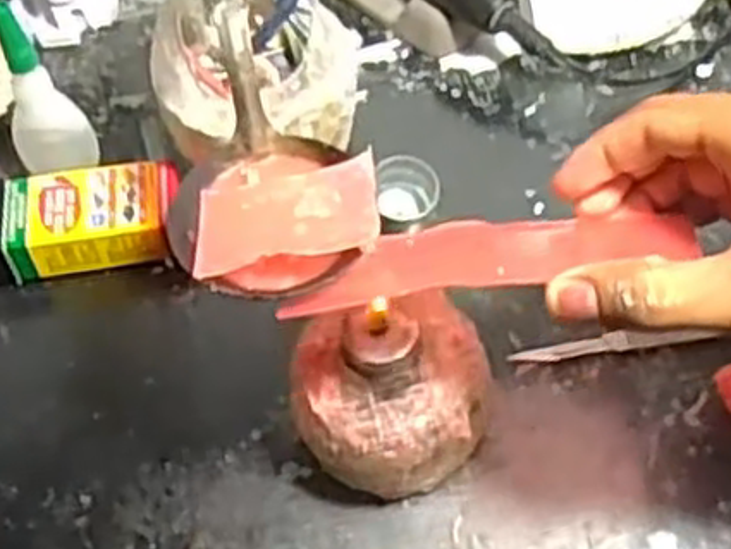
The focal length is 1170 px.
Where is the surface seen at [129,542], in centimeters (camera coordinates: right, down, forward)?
(-9.0, 10.2, 45.6)

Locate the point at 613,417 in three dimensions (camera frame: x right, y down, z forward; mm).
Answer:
(100, 57, 472)

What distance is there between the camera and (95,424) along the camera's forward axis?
48.6 cm

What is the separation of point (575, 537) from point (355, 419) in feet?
0.315

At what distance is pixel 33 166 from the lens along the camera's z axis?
21.39 inches

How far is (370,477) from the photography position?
43.4 centimetres

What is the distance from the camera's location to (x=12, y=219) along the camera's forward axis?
1.669 feet

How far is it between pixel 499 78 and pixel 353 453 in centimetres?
23.1

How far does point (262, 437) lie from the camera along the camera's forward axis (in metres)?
0.476

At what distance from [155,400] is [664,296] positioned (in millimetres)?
232

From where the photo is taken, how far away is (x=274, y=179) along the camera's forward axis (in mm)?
417

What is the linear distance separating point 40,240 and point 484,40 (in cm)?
23.7

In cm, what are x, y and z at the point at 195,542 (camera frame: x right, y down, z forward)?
(-6.5, 10.2, 45.5)

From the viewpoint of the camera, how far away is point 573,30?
1.811ft

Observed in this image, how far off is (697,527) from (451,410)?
0.105 meters

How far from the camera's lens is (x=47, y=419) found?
0.488 meters

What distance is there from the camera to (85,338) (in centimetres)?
51.0

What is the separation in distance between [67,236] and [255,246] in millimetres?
143
